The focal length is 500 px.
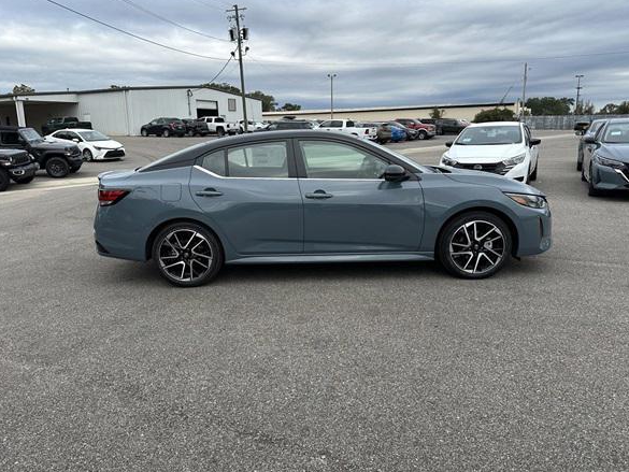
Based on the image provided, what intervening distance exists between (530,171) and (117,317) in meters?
9.91

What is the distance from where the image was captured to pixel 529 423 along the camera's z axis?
109 inches

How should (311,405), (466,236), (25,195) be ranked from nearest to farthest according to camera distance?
(311,405), (466,236), (25,195)

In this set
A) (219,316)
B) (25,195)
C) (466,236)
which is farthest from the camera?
(25,195)

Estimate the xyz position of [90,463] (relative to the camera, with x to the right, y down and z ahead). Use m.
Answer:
(-1.13, 1.15, 2.50)

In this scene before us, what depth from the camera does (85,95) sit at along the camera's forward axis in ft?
168

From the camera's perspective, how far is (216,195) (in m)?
4.99

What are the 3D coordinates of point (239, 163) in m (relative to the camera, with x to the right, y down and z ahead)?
(-0.78, -0.74, 5.12)

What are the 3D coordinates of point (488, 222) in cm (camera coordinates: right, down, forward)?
(177, -14, 510)

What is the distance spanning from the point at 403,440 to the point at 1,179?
15.7m

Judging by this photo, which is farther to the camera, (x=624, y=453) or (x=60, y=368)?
(x=60, y=368)

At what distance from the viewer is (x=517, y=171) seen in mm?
9899

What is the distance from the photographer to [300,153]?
512cm

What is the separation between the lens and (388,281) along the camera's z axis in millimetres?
5149

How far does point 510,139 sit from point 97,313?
9717mm

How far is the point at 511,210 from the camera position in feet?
16.7

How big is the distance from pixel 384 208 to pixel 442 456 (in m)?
2.85

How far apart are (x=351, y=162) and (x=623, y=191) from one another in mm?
7840

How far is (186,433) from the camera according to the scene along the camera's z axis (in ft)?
8.97

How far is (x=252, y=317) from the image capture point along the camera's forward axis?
14.1 feet

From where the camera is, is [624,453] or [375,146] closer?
[624,453]

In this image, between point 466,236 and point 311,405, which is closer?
point 311,405

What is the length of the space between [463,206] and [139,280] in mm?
3545
